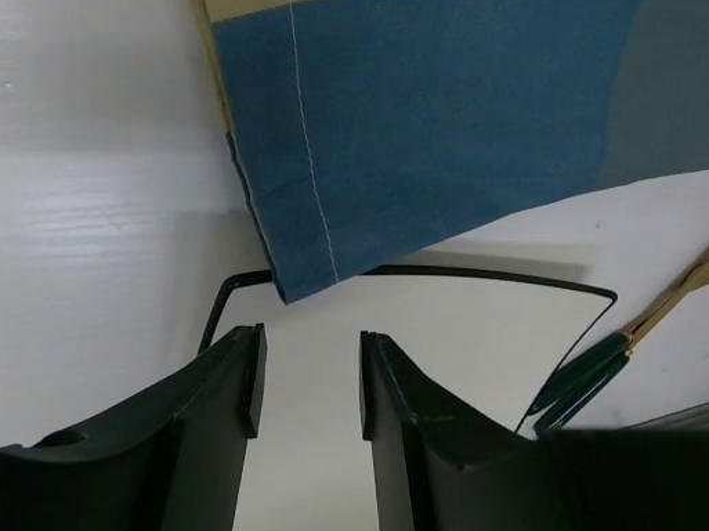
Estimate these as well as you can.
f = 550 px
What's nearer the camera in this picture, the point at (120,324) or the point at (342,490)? the point at (120,324)
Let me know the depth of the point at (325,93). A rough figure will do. 18 cm
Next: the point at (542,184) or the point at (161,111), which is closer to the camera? the point at (161,111)
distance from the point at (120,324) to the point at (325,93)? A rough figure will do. 12 cm
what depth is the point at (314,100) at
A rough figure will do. 18 cm
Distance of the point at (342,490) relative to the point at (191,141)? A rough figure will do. 23 cm
